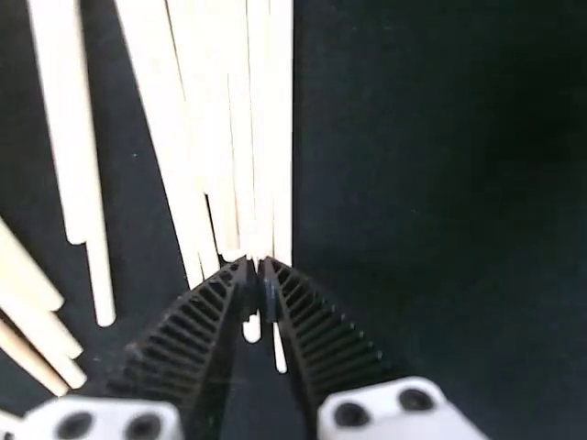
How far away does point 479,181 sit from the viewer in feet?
0.421

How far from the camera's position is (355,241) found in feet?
0.446

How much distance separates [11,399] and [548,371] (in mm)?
212

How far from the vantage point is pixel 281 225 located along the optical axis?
134 mm

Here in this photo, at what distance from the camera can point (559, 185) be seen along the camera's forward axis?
13.0 cm

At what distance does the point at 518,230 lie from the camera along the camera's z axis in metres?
0.136

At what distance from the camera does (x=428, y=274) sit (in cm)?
14.2

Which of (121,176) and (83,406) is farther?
(121,176)

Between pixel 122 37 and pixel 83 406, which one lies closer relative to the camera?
pixel 83 406

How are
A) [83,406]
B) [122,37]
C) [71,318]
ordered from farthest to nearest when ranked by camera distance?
[71,318]
[122,37]
[83,406]

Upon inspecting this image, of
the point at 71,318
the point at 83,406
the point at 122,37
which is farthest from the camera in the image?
the point at 71,318

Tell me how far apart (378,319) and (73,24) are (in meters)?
0.130

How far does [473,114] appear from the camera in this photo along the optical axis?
12.0cm

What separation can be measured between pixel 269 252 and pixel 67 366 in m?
0.091

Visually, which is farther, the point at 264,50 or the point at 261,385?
the point at 261,385

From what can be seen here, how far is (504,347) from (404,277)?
5.2cm

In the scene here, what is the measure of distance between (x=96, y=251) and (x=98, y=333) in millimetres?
35

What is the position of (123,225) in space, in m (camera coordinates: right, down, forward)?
(-0.058, 0.002, 0.134)

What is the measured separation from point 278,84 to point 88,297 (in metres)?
0.098

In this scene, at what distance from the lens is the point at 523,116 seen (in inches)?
4.75

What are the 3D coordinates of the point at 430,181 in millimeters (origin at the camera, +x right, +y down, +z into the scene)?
(40, -12, 128)

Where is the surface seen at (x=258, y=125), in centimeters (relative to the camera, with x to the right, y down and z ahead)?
(-1.3, -2.9, 12.4)

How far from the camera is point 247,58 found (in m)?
0.115
